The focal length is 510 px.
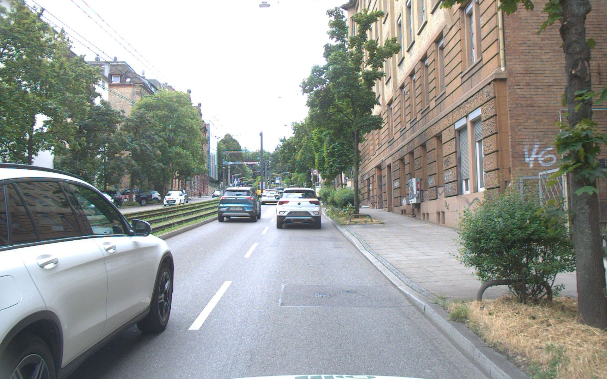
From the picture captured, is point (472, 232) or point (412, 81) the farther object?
point (412, 81)

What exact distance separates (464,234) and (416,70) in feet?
58.1

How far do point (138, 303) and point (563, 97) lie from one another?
12179 mm

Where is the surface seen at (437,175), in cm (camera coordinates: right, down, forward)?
(481, -39, 1908)

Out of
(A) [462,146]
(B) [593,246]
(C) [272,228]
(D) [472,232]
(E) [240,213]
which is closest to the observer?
(B) [593,246]

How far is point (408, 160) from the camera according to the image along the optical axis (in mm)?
23827

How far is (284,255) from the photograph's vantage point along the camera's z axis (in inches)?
461

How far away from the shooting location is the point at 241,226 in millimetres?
20457

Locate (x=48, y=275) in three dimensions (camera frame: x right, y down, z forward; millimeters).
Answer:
(-1541, 504, 3024)

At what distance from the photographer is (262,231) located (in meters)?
18.3

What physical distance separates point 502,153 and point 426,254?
11.6 ft

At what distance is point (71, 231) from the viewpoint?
3.83m

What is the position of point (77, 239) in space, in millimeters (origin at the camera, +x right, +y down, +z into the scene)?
(-1772, 385, 3911)

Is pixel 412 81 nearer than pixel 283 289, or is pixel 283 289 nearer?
pixel 283 289

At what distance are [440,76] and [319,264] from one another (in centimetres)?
1141

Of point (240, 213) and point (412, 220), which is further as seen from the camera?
point (240, 213)

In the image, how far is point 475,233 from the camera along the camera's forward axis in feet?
18.4

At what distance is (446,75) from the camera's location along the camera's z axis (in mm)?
18162

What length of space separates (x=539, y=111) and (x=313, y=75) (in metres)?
8.88

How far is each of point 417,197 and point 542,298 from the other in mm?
15748

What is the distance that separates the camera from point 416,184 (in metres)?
21.3

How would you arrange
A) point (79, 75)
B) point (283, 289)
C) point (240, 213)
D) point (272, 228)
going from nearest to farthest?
point (283, 289) → point (272, 228) → point (240, 213) → point (79, 75)

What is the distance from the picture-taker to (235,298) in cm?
721
